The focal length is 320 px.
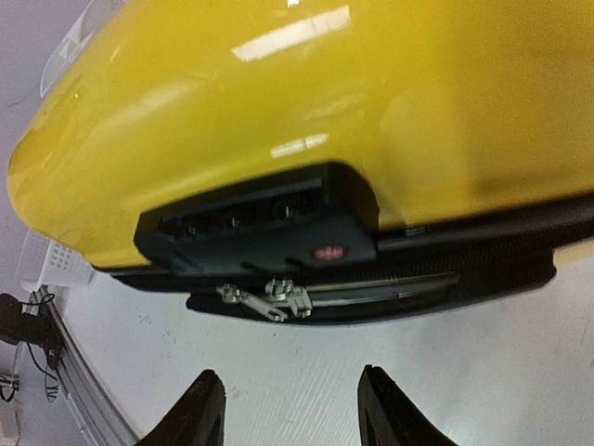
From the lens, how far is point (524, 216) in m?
0.080

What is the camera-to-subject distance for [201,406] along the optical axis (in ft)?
0.228

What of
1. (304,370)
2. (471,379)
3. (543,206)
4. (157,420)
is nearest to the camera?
(543,206)

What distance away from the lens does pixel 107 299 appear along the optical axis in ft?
1.466

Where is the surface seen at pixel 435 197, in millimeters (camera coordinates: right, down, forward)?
(40, -7, 83)

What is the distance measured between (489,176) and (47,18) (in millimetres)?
898

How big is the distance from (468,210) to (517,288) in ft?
0.185

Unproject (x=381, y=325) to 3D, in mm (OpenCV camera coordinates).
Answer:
(68, 76, 224)

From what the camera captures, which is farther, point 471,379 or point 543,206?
point 471,379

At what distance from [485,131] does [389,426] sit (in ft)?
0.232

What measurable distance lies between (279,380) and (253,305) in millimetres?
136

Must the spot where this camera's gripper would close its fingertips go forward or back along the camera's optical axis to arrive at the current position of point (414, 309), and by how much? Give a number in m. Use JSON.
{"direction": "forward", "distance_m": 0.038}

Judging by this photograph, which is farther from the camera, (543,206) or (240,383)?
(240,383)

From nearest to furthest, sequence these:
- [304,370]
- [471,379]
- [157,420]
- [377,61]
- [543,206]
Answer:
[377,61] → [543,206] → [471,379] → [304,370] → [157,420]

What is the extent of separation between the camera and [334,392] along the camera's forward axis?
0.726 feet

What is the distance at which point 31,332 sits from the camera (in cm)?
47.2

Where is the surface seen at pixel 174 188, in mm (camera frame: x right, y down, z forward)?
(-35, -11, 93)

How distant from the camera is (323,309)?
14.9 cm

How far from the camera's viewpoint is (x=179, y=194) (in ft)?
0.308

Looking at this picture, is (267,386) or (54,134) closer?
(54,134)

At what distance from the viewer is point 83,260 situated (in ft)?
1.566

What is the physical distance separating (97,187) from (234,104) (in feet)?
0.227

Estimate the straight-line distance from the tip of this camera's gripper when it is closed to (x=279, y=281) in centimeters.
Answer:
4.5

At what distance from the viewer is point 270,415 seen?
0.783 ft

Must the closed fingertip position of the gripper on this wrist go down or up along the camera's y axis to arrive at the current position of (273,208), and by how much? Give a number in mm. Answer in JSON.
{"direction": "up", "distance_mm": 55}

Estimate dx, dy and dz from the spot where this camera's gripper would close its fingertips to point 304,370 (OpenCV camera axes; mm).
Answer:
(11, 67, 147)

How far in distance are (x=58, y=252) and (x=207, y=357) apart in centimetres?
33.7
